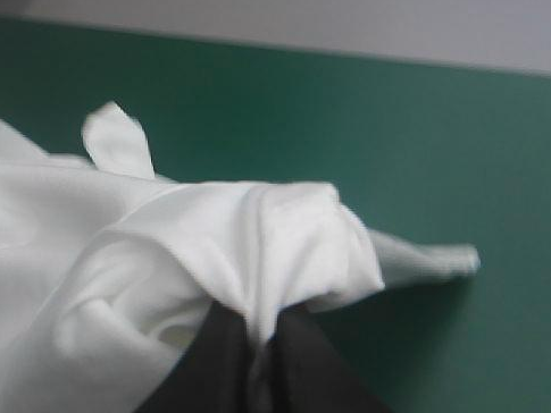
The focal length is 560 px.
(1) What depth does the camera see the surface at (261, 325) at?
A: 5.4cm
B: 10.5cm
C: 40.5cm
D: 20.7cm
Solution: B
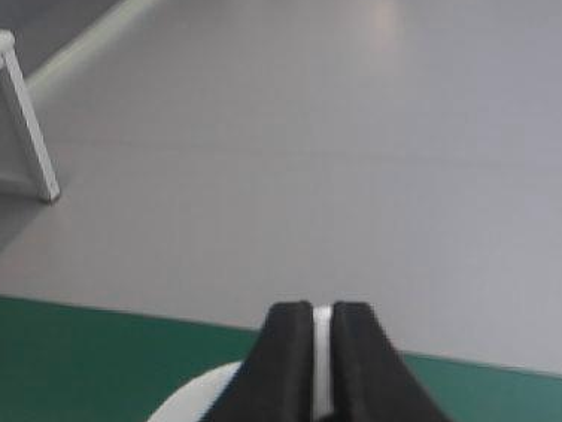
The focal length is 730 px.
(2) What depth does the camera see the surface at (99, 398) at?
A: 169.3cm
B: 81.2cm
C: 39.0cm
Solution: B
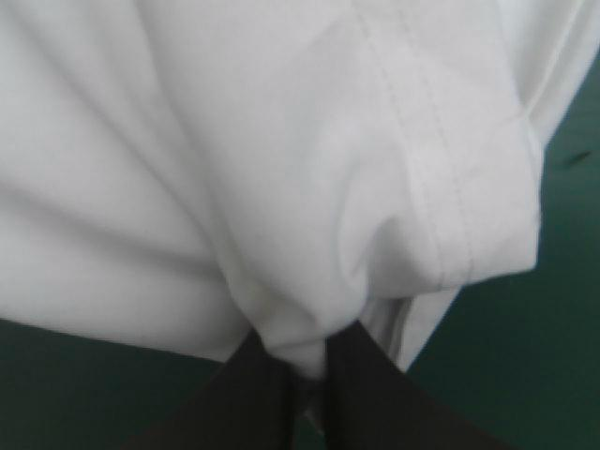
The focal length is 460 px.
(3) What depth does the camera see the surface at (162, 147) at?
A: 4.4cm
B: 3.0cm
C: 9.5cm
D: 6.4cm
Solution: C
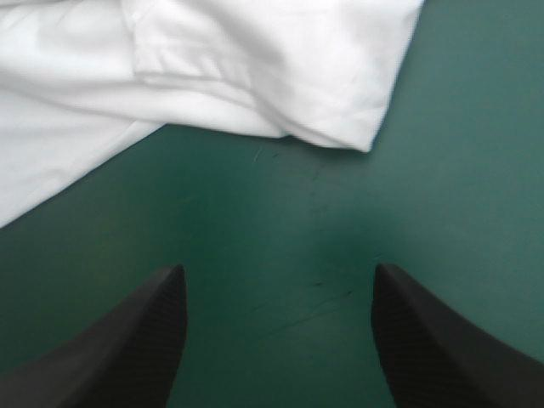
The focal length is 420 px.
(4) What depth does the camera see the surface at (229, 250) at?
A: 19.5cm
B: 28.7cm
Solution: B
